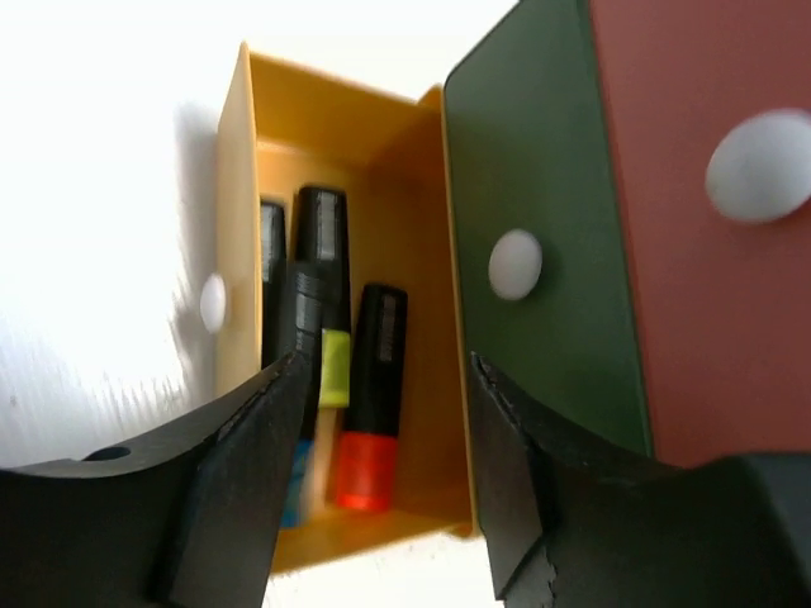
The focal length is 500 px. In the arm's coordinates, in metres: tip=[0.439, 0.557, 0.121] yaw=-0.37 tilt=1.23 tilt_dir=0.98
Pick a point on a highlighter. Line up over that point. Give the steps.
Highlighter: at (368, 450)
Spot straight below the gripper: (282, 395)
Offset right in the image ≈ 0.034 m
Offset up in the image ≈ -0.024 m
Image right, in the arm's axes = (cos(yaw), sin(yaw)) = (cos(-0.37), sin(-0.37)) = (0.932, -0.362)
Image up, in the arm's axes = (-sin(yaw), cos(yaw)) = (0.362, 0.932)
Move = offset right × image right + offset up × image up = 0.034 × (0.932, -0.362) + (-0.024) × (0.362, 0.932) = (0.023, -0.035) m
New position = tip + move = (0.439, 0.557) + (0.023, -0.035) = (0.462, 0.522) m
Length of the move = √(0.023² + (-0.035)²) = 0.042 m
Lined up before moving (within 0.02 m)? 0.042 ≥ 0.02, so no
